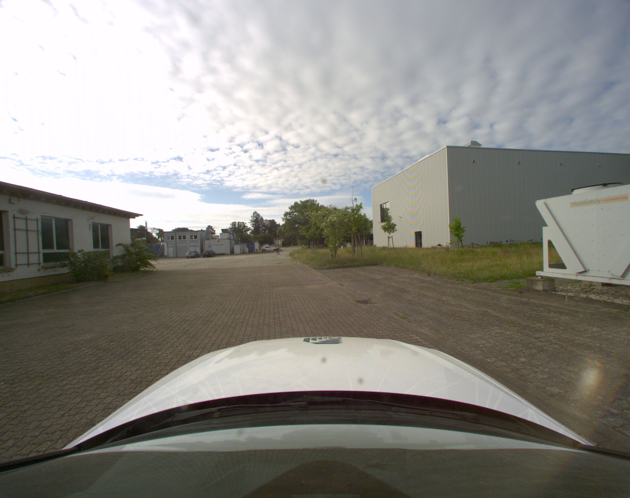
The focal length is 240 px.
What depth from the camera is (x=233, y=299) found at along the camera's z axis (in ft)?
24.7

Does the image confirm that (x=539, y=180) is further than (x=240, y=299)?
Yes

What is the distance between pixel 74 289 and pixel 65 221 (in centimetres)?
427

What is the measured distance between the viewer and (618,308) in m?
4.74

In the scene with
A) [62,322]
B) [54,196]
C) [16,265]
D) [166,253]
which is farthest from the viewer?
[166,253]

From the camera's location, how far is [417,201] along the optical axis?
4013cm

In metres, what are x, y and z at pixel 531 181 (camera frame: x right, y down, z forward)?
(32.20, -9.93, 35.77)

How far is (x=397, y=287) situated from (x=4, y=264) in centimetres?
1511

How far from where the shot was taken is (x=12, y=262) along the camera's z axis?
9.27m

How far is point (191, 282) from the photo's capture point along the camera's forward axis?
437 inches

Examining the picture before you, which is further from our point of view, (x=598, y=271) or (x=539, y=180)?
(x=539, y=180)

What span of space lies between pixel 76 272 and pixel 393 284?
1418 cm

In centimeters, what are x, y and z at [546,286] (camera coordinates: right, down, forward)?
(598, 100, 622)

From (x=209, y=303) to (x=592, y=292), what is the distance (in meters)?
10.1

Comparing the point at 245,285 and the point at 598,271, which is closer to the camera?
the point at 598,271

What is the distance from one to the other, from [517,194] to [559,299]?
39004mm

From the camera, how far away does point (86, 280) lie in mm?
11334

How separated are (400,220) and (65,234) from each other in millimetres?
44295

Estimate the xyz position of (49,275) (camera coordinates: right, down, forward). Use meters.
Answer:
(-12.28, 1.27, 10.71)

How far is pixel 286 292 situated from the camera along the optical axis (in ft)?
27.5

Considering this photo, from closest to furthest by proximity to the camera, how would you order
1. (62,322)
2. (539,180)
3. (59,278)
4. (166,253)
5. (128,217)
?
(62,322)
(59,278)
(128,217)
(539,180)
(166,253)

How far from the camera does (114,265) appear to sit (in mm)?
14669

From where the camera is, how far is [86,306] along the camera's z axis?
7.06m
